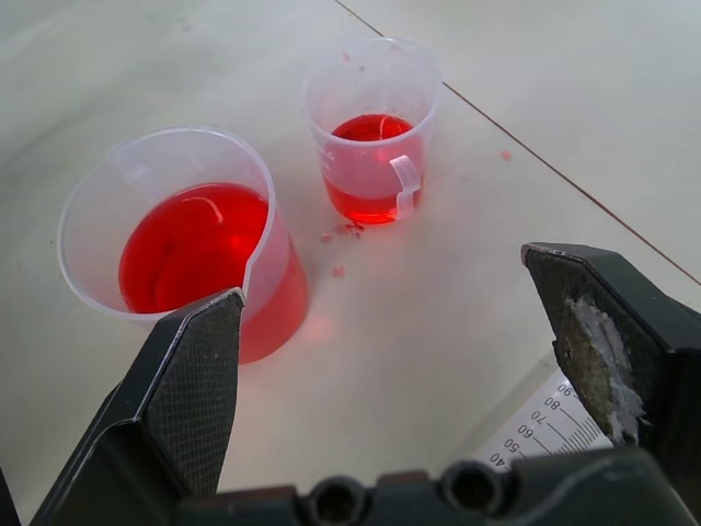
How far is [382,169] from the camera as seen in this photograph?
237mm

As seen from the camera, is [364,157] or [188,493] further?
[364,157]

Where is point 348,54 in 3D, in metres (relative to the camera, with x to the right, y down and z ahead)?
(0.003, -0.118, 0.247)

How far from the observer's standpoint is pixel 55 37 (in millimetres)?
395

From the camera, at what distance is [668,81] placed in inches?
13.19

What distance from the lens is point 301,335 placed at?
255mm

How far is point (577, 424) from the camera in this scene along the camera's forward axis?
0.729 ft

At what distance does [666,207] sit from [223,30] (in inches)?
15.00

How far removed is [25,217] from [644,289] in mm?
371

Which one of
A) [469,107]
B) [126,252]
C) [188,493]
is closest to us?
[188,493]

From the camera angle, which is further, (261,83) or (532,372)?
(261,83)

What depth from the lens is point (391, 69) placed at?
0.832ft

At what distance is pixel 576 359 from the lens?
0.081 metres

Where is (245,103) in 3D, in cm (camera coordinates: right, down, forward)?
(-7.9, -12.5, 34.6)

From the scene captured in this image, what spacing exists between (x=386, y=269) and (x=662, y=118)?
0.242 metres

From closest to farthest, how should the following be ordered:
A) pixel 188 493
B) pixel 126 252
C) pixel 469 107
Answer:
pixel 188 493 < pixel 126 252 < pixel 469 107

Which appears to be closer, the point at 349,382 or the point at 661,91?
the point at 349,382

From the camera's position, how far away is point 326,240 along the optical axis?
0.280m

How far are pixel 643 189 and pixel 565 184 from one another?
52mm

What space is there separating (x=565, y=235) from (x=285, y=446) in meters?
0.213

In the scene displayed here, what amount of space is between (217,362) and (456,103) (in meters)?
0.300

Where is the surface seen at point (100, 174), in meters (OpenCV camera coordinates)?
(-0.110, -0.038, 0.194)

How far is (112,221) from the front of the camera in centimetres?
20.6
